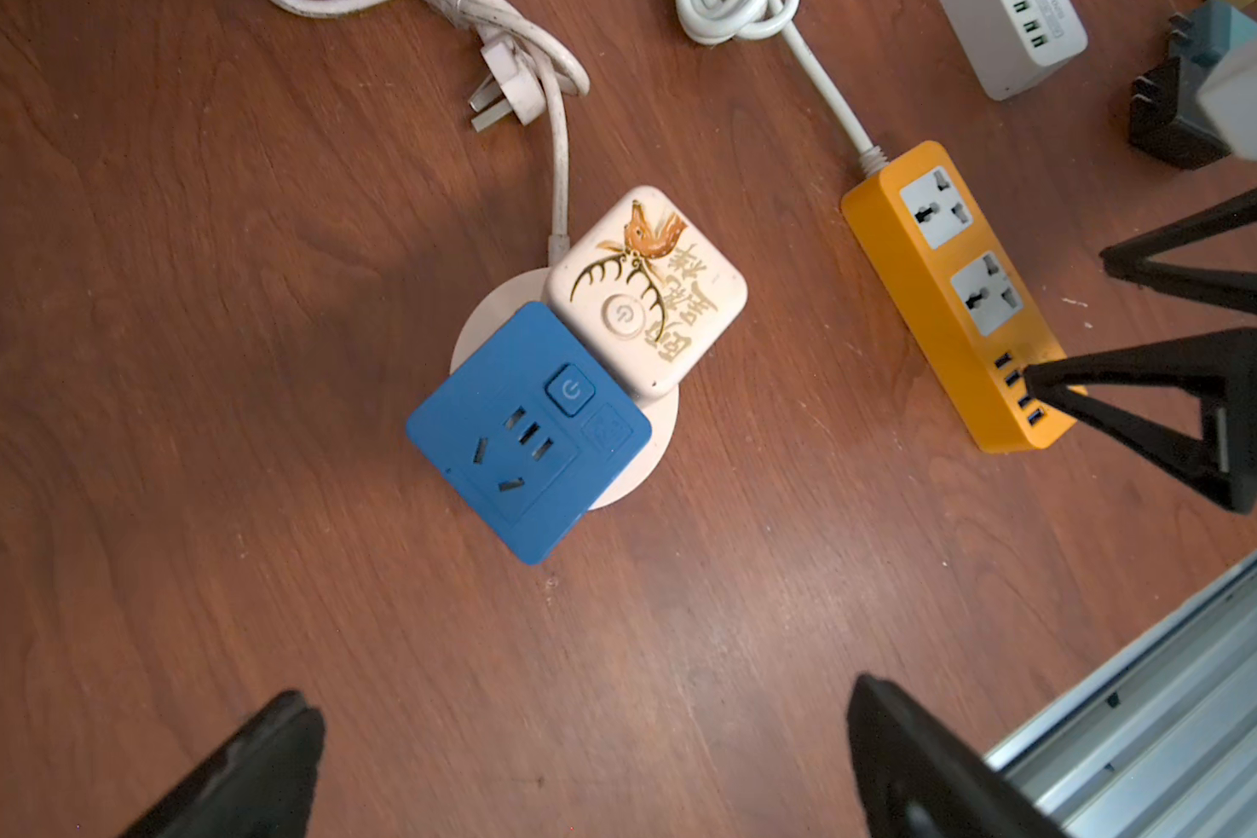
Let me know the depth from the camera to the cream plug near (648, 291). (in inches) Around 7.7 inches.
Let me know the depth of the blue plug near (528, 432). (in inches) Around 7.3 inches.
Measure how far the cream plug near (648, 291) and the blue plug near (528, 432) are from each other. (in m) Around 0.060 meters.
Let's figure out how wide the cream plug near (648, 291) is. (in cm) Around 5.6 centimeters.
